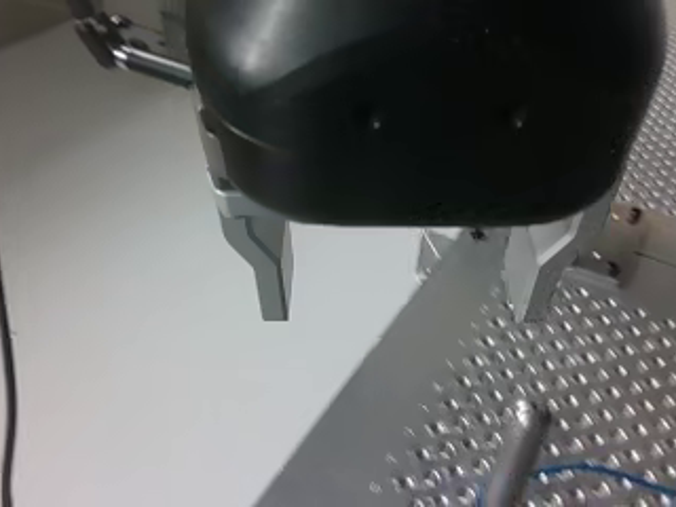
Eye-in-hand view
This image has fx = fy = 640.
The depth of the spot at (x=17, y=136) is 1.84 m.
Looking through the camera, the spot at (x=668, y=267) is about 0.48 m away.
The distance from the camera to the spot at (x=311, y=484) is 0.33 m.
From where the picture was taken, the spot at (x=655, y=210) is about 0.53 m away.
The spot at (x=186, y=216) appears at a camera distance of 1.55 m.
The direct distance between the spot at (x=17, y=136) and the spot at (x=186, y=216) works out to 0.65 m.
